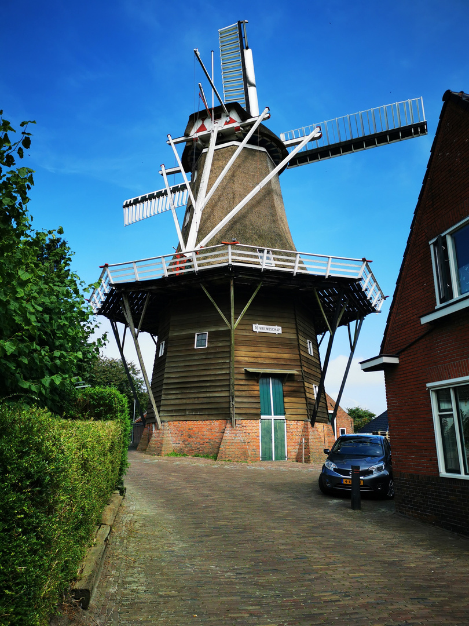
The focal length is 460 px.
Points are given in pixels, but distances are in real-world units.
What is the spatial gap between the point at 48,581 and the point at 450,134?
10162 mm

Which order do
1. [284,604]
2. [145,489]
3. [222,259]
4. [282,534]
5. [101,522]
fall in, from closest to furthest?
[284,604] < [101,522] < [282,534] < [145,489] < [222,259]

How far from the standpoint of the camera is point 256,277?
1933cm

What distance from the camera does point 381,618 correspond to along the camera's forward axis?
15.0 feet

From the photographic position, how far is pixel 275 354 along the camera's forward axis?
20672 millimetres

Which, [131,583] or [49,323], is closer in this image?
[131,583]

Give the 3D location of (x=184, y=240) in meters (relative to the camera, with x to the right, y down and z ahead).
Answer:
(-2.64, -3.84, 24.16)

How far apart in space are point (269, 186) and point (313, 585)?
21.8 meters

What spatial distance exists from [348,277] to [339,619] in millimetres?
16614

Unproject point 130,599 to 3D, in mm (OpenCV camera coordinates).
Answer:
(-1143, 3142, 5031)

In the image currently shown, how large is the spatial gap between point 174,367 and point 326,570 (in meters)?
15.5

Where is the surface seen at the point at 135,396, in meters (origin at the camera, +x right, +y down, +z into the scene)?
(-5.07, 4.24, 23.34)

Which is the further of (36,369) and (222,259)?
(222,259)

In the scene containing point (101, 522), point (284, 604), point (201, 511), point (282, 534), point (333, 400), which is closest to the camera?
point (284, 604)

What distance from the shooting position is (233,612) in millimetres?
4707

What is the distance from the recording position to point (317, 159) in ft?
99.8

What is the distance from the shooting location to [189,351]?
20.8 metres

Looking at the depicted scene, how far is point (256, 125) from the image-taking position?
23766 millimetres

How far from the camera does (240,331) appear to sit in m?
20.2

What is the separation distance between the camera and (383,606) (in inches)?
191

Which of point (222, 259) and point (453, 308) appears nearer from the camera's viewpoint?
point (453, 308)

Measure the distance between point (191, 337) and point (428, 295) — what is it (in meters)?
13.0

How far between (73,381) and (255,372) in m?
12.7
